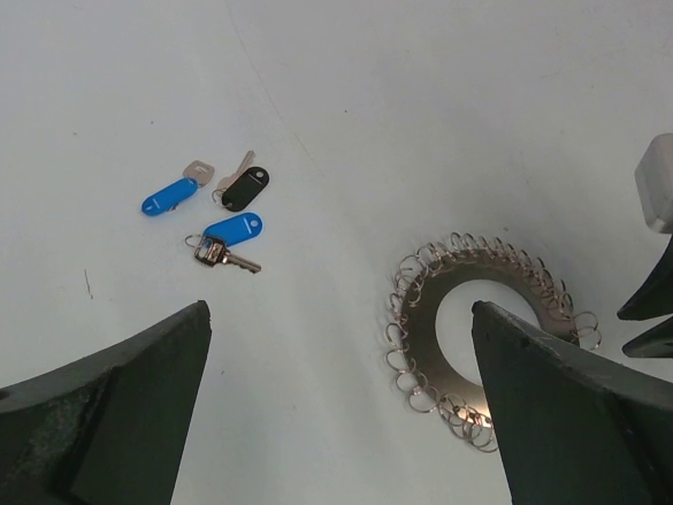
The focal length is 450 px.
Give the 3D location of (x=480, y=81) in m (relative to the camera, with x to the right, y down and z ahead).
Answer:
(0.147, -0.175, 0.457)

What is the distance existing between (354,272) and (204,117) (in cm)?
19.9

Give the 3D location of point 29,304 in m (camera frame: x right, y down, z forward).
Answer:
(-0.221, 0.037, 0.323)

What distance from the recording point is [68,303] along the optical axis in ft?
1.070

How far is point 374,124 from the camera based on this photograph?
1.380 feet

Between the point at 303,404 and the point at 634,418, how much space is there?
265 millimetres

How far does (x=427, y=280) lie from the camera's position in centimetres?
35.7

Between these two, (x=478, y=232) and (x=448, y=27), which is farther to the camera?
(x=448, y=27)

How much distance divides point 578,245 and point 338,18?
1.090 ft

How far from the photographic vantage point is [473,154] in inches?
16.34

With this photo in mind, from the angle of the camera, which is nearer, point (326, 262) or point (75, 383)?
point (75, 383)

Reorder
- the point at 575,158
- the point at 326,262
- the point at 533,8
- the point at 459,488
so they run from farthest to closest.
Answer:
the point at 533,8, the point at 575,158, the point at 326,262, the point at 459,488

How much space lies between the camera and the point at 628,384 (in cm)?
7.9

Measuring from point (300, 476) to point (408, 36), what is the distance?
43.1 cm

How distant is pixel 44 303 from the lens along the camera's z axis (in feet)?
1.065

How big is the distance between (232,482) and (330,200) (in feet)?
0.731

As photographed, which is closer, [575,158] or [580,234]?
[580,234]

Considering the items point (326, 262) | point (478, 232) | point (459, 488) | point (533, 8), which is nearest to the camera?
point (459, 488)

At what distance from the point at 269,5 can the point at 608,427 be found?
0.514 m

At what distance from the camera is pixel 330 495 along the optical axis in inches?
11.27

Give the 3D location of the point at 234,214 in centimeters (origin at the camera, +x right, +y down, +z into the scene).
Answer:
(-8.3, -3.1, 36.8)

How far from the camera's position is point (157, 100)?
1.352 feet

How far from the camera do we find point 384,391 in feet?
1.040
